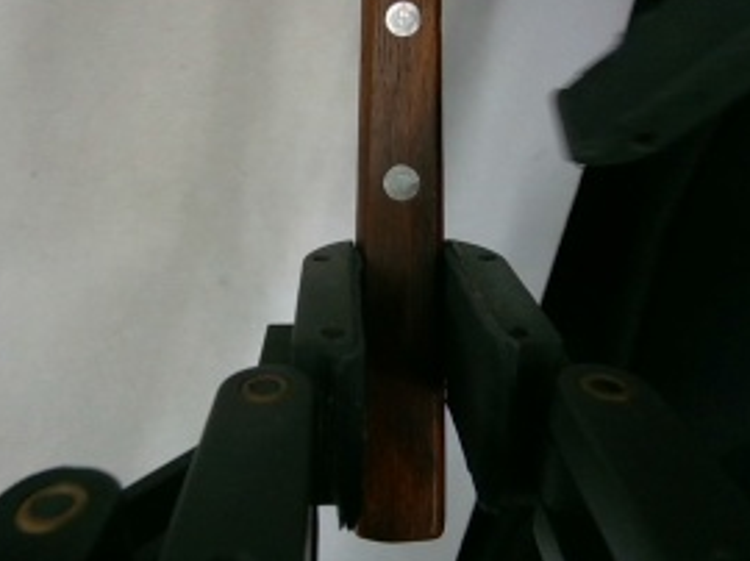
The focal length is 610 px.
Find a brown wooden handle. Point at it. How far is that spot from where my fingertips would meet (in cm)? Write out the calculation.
Where the fingertips would meet: pixel (400, 290), depth: about 11.4 cm
Brown wooden handle: pixel (401, 206), depth: about 8.8 cm
Forward = object depth - fingertip depth = 8.8 - 11.4 = -2.6 cm
Right of the fingertips: about -0.2 cm
Down from the fingertips: about -1.4 cm
Distance = sqrt(forward^2 + right^2 + down^2) = sqrt((-2.6)^2 + (-0.2)^2 + (-1.4)^2) = 3.0 cm
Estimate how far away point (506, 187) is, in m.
0.17
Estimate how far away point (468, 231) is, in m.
0.17
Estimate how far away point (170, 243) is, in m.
0.16
